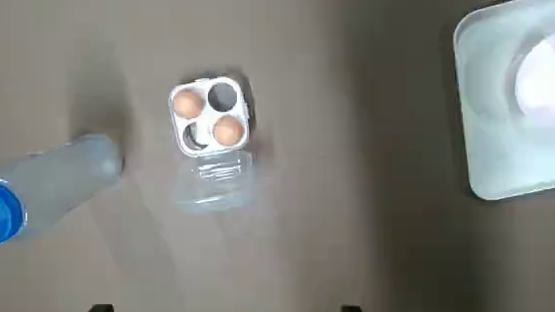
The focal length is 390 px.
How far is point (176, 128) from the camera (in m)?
0.556
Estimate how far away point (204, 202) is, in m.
0.604
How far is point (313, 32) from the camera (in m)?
0.529
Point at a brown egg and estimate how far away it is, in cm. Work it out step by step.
Position in the image: (227, 129)
Edges: (217, 121), (238, 142)
Size in the image = sqrt((238 - 217)**2 + (142 - 121)**2) = 30 px
Actual size ~ 4.2 cm
Depth = focal length * actual size / size in the image = 390 * 4.2 / 30 = 54.6 cm
